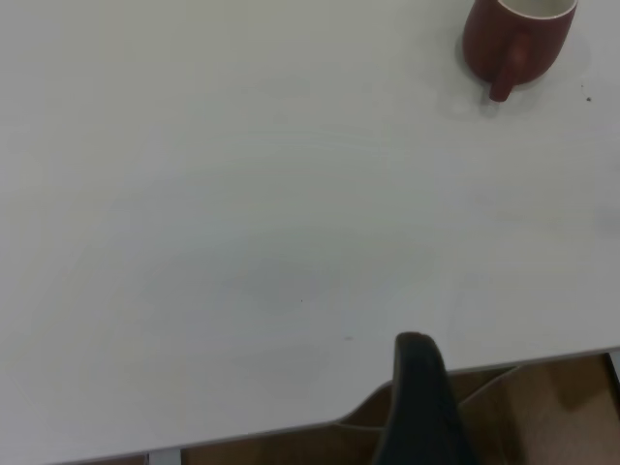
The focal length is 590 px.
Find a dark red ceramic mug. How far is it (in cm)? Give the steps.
Pixel: (513, 38)
Opposite edges: (463, 50), (559, 50)
Apparent size = 559 − 463 = 96 px
Actual size ≈ 8.7 cm
Depth = focal length × actual size ÷ apparent size = 590 × 8.7 ÷ 96 = 53.5 cm
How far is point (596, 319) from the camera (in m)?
0.477
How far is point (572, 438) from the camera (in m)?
1.279
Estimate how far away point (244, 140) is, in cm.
54.5
